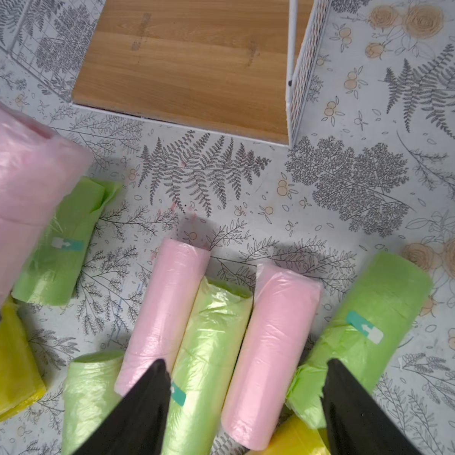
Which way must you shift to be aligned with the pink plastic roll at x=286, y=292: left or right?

Pretty sure it's right.

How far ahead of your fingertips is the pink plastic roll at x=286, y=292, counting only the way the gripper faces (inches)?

About 4.3 in along the axis.

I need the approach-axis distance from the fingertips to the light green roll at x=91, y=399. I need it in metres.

0.079 m from the fingertips.

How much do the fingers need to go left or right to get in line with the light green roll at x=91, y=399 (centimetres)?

Just about 14.2 cm left.

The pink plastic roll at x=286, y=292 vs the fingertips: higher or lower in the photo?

In the photo, the pink plastic roll at x=286, y=292 appears higher than the fingertips.

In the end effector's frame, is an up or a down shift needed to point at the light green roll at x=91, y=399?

In the tool frame, the vertical direction toward the light green roll at x=91, y=399 is down.

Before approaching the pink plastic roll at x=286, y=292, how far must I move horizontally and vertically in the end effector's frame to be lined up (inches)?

It's 1.3 in right and 2.2 in down in the gripper's frame.

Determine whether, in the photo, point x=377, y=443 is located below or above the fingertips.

Point x=377, y=443 appears below the fingertips in the photo.

